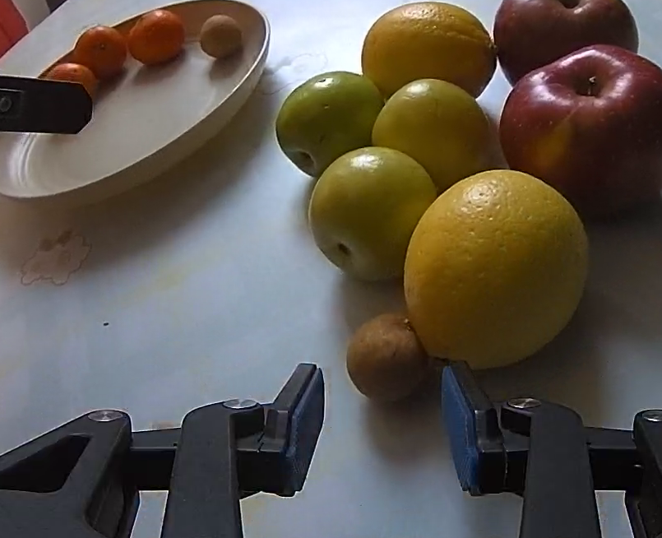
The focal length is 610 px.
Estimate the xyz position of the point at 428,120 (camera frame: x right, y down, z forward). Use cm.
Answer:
(3.7, -5.7, 22.8)

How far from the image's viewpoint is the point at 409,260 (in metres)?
0.188

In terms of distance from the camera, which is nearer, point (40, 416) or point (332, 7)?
point (40, 416)

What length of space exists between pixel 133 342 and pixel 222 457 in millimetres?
180

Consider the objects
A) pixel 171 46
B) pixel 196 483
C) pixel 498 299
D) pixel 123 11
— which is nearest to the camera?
pixel 196 483

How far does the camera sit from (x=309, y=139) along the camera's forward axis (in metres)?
0.257

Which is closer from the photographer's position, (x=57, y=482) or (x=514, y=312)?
(x=57, y=482)

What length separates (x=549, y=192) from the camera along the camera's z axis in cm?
17.8

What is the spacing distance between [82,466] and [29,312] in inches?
9.25

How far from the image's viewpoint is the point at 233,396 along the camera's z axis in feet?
0.722

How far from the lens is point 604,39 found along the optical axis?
0.225 meters

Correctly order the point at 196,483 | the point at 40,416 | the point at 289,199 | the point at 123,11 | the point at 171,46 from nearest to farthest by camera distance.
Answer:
the point at 196,483 < the point at 40,416 < the point at 289,199 < the point at 171,46 < the point at 123,11

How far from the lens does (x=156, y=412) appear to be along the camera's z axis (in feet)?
0.734

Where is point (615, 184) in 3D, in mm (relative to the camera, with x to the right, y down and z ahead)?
(97, -28, 191)

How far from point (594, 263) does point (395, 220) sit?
7.8 cm

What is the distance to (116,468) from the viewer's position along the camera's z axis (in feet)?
0.266

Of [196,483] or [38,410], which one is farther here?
[38,410]

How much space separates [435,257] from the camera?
0.177 meters

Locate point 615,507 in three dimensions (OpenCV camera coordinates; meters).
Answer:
(0.073, 0.064, 0.139)

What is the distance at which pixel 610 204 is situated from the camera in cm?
19.9

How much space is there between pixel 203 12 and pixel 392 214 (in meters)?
0.275

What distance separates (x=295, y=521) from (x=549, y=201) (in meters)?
0.127

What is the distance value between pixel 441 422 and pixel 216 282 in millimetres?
116
